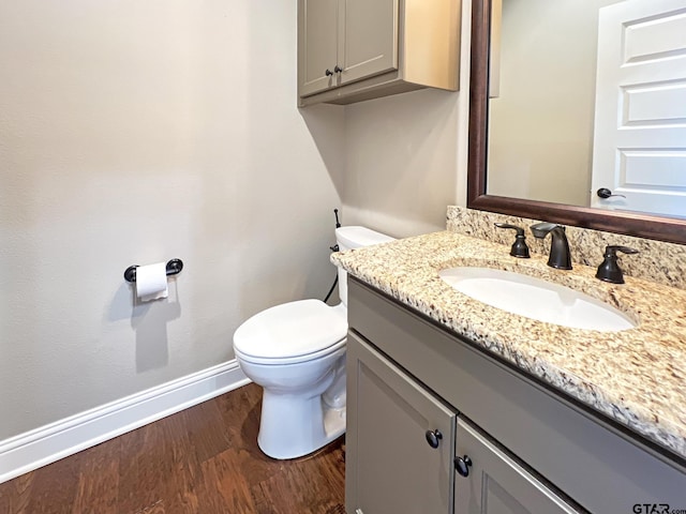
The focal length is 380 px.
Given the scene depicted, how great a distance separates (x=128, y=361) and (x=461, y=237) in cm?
146

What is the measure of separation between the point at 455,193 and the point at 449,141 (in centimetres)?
20

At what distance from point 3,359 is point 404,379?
1435 millimetres

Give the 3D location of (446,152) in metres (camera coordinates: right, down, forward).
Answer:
(0.40, -0.40, 1.46)

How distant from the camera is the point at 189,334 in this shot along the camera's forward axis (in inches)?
69.2

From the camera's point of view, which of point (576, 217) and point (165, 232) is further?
point (165, 232)

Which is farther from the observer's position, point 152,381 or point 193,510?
point 152,381

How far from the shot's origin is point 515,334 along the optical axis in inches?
24.5

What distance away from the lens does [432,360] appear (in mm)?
799

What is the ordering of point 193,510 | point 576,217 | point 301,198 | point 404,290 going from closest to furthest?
point 404,290
point 576,217
point 193,510
point 301,198

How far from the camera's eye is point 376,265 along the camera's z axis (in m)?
0.99

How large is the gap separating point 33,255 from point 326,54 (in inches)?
53.9

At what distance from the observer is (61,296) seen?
1426 millimetres

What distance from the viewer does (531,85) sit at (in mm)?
1184

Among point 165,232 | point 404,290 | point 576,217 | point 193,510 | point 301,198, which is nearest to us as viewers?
point 404,290

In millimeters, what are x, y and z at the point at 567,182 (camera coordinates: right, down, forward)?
(653, -217, 1100)

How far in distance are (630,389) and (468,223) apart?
36.9 inches

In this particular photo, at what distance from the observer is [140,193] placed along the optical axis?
1534 millimetres

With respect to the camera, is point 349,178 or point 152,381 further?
point 349,178

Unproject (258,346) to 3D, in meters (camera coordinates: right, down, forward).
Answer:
(-0.30, 0.32, 1.35)

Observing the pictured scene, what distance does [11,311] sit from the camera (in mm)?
1342

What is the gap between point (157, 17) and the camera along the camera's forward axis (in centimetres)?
147

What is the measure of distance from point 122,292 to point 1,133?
0.67 m
